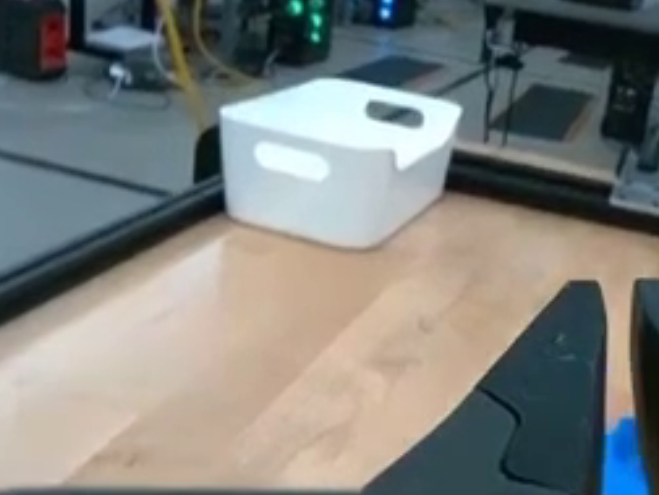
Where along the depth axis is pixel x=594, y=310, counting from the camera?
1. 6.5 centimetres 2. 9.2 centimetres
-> 2.
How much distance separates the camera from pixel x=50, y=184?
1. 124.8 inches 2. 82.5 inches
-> 1.
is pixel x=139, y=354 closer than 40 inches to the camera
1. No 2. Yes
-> 2.
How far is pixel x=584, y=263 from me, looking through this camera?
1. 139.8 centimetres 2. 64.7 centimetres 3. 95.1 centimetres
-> 2.
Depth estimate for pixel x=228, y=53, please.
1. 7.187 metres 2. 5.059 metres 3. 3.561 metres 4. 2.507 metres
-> 2.
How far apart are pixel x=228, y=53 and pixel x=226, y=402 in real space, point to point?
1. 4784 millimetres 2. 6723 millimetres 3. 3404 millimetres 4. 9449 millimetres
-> 1.
